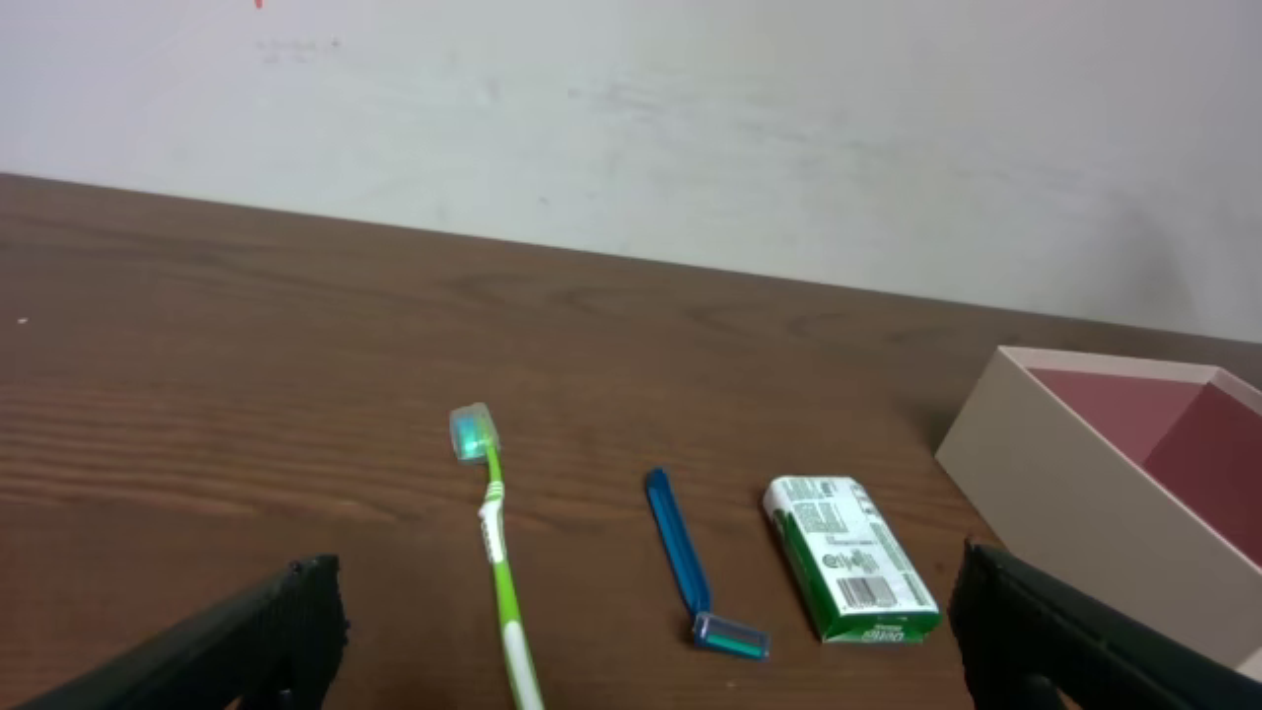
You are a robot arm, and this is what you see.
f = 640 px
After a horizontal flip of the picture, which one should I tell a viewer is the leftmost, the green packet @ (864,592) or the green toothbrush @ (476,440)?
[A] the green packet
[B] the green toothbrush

A

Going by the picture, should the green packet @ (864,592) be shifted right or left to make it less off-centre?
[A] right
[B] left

B

